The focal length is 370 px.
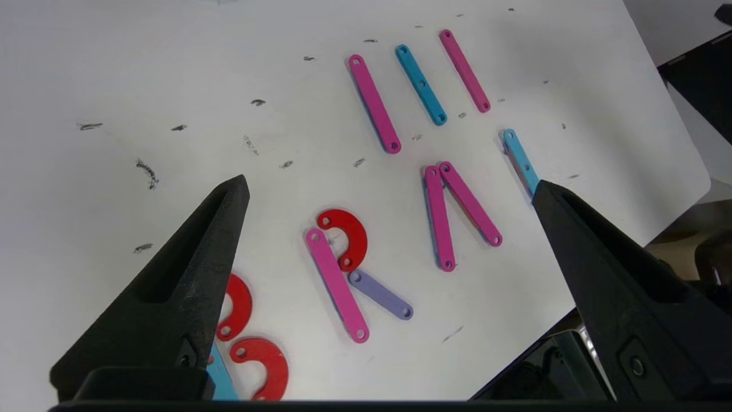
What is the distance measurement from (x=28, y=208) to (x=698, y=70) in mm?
1217

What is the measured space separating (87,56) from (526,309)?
580mm

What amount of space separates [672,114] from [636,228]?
0.264m

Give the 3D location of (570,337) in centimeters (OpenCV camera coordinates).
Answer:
(31.9, 20.6, 56.1)

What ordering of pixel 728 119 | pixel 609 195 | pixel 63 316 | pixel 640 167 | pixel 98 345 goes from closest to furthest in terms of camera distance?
pixel 98 345 < pixel 63 316 < pixel 609 195 < pixel 640 167 < pixel 728 119

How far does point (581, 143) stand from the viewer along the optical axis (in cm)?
58.1

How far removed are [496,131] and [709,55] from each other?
66.8cm

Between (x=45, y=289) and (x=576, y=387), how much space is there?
0.672 meters

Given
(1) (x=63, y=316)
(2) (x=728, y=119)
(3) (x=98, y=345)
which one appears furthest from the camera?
(2) (x=728, y=119)

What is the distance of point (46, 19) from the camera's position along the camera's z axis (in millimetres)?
357

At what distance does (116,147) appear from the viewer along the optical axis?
1.160 ft

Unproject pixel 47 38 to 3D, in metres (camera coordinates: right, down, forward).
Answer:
(-0.305, -0.160, 0.354)

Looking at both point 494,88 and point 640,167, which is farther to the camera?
point 640,167

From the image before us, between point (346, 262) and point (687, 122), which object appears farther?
point (687, 122)

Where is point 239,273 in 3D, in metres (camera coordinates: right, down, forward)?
(-0.123, 0.071, 0.369)

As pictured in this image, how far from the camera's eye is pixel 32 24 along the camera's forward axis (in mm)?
352

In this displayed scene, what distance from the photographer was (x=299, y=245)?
39.6 cm

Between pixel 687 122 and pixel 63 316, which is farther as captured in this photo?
pixel 687 122

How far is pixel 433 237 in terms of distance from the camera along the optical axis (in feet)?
1.492

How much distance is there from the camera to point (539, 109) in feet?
1.846

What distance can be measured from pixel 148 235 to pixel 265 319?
13.8 cm

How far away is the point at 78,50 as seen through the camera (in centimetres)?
36.0

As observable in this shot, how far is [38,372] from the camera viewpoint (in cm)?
30.1
